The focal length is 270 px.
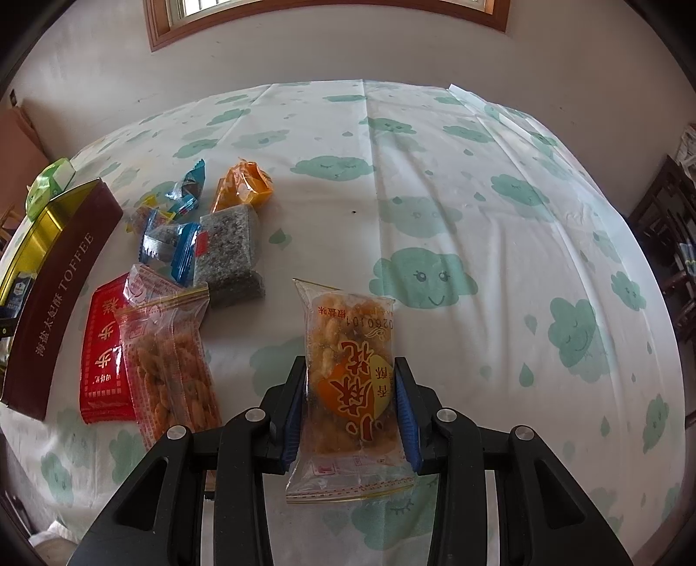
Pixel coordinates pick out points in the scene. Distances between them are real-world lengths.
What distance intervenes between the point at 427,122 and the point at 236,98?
34.9cm

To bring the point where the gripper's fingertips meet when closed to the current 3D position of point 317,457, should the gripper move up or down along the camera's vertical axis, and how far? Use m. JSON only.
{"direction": "down", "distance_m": 0.026}

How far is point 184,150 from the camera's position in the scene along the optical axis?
0.257 m

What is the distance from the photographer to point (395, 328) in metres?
0.140

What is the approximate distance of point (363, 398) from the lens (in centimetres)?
9.8

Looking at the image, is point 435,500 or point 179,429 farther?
point 435,500

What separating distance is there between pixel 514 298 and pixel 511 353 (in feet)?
0.129

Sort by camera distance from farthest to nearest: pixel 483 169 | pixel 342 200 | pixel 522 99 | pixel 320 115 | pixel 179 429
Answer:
pixel 522 99 → pixel 320 115 → pixel 483 169 → pixel 342 200 → pixel 179 429

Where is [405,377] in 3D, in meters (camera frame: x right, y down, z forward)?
(0.022, 0.032, 0.100)

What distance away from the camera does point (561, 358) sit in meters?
0.128

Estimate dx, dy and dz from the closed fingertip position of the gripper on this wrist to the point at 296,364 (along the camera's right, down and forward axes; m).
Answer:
(-0.023, -0.008, -0.022)

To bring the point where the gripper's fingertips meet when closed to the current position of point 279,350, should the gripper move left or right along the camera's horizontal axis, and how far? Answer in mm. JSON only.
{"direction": "left", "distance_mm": 37}

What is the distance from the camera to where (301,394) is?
9.5cm

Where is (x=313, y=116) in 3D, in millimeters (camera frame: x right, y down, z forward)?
(-45, -229, 286)

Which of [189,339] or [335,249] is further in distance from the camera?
[335,249]

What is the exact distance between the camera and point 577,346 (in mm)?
131

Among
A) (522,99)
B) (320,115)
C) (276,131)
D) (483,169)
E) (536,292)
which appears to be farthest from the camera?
(522,99)

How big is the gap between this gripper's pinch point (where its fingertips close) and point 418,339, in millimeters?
38

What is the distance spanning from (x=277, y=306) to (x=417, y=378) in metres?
0.084

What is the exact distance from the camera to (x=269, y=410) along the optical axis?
81 mm

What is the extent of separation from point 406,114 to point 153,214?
0.317 m

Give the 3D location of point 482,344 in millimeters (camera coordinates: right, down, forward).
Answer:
(74, 28, 135)

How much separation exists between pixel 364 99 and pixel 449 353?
37.9cm

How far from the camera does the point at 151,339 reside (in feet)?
0.324

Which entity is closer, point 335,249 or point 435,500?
point 435,500

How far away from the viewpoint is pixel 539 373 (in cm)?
12.4

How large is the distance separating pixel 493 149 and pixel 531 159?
6.2 cm
